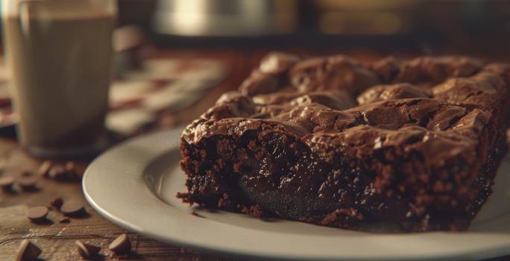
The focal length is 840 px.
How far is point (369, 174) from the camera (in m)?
0.224
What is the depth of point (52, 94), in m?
0.299
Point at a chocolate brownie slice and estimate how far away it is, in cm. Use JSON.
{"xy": [352, 142], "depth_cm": 22.1}
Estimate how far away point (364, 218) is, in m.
0.226
